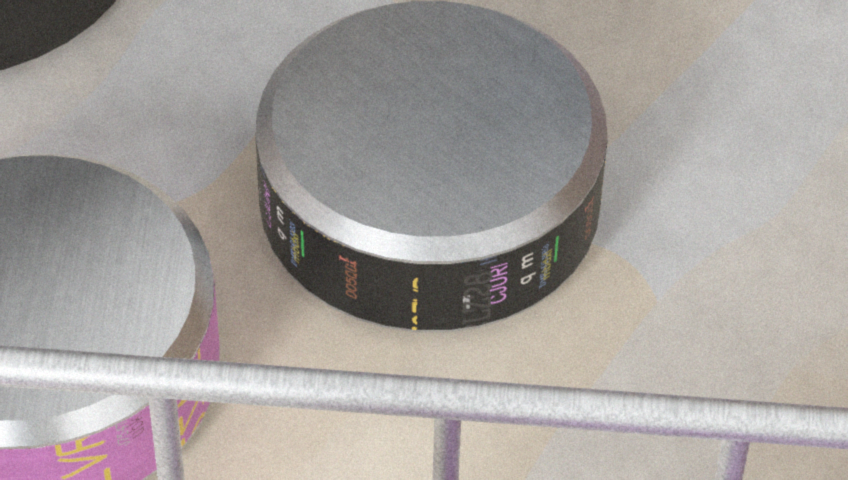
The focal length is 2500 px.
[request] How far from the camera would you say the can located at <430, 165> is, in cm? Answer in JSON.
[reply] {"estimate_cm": 59}
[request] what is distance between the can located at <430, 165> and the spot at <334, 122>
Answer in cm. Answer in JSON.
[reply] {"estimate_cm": 3}
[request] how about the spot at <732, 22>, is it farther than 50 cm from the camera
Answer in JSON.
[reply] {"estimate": true}
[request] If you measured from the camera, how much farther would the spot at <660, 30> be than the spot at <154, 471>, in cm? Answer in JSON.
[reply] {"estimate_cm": 10}
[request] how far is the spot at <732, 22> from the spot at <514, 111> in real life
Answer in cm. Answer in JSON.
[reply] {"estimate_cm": 10}
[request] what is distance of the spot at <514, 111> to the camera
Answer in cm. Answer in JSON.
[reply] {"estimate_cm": 60}
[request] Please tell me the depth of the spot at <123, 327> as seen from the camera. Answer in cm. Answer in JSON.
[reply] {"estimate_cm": 56}
